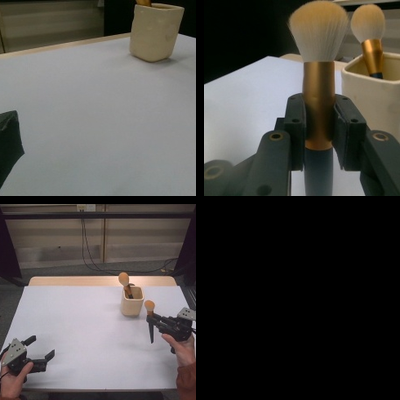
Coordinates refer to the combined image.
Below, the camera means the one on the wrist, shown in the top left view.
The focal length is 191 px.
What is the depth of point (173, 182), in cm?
17.6
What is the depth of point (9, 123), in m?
0.076
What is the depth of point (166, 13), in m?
0.360
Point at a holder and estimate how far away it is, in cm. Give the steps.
Pixel: (157, 30)
Endpoints: (131, 27), (176, 36)
Size in the image = sqrt((176 - 131)^2 + (36 - 27)^2) = 46 px
Physical size: about 9.9 cm
Distance = focal length * physical size / size in the image = 191 * 9.9 / 46 = 41.1 cm
